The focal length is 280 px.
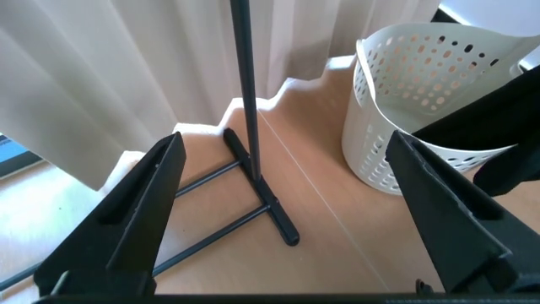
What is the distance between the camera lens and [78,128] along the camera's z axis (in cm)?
64.6

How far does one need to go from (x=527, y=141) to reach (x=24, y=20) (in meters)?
0.875

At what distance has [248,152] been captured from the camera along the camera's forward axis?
85.2cm

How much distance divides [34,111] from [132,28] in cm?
25.8

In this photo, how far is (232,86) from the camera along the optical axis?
0.856m

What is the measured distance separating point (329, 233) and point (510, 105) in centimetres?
47.7

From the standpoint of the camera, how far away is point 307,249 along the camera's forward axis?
712mm

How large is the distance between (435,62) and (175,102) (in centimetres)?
73.6

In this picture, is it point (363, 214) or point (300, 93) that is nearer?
point (363, 214)

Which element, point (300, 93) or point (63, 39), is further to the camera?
point (300, 93)

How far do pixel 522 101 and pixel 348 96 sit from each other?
519 millimetres

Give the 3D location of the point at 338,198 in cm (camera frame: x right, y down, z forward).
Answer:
(20.3, 13.0, 78.4)

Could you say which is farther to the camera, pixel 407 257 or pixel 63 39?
pixel 407 257

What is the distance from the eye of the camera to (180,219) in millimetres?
753

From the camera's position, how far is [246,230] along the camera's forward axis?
73.7 cm

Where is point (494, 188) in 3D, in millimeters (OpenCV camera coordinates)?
(480, 77, 575)

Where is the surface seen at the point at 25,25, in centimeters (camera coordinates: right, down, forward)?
(-39.1, -20.5, 44.3)

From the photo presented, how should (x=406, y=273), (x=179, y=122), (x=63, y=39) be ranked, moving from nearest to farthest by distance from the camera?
(x=63, y=39), (x=406, y=273), (x=179, y=122)

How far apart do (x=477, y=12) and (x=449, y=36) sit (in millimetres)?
425

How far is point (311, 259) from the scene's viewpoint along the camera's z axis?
699mm

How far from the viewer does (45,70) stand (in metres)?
0.533

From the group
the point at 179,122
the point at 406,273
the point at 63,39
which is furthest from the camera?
the point at 179,122

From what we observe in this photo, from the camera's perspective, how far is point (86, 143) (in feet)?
2.225
